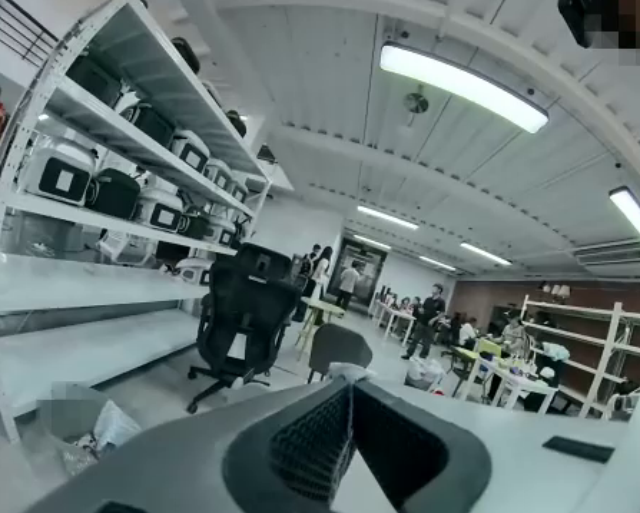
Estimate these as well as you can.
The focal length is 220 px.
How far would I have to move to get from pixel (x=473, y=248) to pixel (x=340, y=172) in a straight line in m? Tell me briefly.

Just about 3.01 metres.

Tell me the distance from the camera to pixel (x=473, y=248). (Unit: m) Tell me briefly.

Estimated at 3.69 metres.

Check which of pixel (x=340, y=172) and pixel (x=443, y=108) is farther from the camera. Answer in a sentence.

It would be pixel (x=340, y=172).

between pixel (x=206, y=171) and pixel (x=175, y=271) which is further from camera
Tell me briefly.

Pixel (x=175, y=271), I'd say.

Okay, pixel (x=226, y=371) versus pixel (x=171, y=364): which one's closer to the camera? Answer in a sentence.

That would be pixel (x=226, y=371).

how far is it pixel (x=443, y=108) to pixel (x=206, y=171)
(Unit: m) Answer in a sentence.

They're about 2.13 metres apart.

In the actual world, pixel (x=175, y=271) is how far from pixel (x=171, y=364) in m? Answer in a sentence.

That's roughly 0.84 metres.

